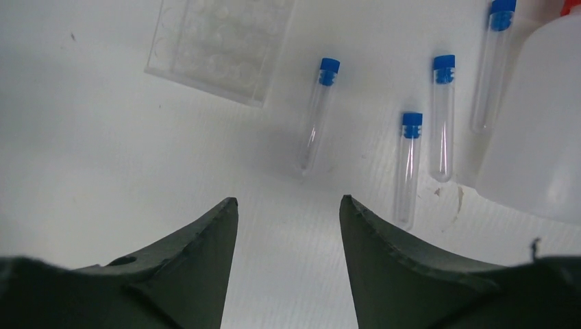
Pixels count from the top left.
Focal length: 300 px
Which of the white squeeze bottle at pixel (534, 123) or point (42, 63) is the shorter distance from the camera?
white squeeze bottle at pixel (534, 123)
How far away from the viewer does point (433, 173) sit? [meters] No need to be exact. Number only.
0.21
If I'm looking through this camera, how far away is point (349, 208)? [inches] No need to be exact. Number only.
5
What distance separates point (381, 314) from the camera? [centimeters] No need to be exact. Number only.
8
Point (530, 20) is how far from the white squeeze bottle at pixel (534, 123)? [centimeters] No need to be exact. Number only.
8
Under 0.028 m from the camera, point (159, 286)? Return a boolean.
false
